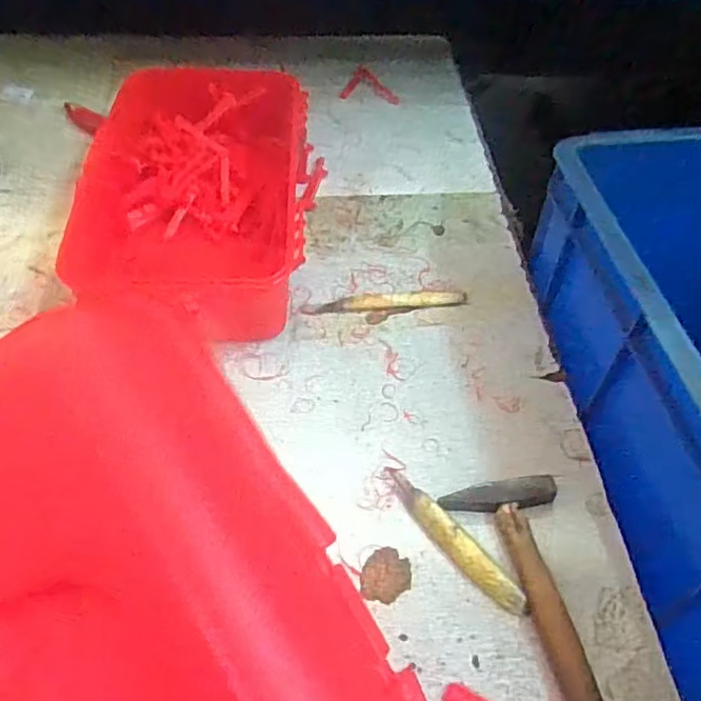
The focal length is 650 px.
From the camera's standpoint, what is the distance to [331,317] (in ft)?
2.07

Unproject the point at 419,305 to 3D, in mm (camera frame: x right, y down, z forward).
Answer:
(68, -44, 643)

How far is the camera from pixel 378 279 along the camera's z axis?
67.0 centimetres

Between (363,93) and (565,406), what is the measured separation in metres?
0.55

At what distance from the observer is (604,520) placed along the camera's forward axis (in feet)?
1.64

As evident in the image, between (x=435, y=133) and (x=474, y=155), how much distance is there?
6.1cm

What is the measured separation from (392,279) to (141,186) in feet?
0.92

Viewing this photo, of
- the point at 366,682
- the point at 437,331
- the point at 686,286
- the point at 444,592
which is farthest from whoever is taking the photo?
the point at 686,286

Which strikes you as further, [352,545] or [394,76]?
[394,76]

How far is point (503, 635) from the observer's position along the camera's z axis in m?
0.45

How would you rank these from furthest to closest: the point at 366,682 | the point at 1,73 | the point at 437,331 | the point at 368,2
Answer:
the point at 368,2, the point at 1,73, the point at 437,331, the point at 366,682

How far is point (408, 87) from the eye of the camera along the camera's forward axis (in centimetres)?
90.9

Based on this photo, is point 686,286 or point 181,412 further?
point 686,286

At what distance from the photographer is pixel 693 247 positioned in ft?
3.57

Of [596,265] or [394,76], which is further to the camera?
[394,76]

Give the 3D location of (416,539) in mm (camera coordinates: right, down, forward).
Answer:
(49, 141, 487)

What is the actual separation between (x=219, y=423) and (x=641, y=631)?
0.35 metres

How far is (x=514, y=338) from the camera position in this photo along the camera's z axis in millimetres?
623

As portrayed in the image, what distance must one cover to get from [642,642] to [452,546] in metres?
0.14

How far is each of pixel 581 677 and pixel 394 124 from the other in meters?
0.67

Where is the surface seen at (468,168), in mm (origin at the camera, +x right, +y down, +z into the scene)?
(144, -220, 795)

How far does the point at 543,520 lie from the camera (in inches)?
19.72

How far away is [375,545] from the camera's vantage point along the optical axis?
0.49 metres
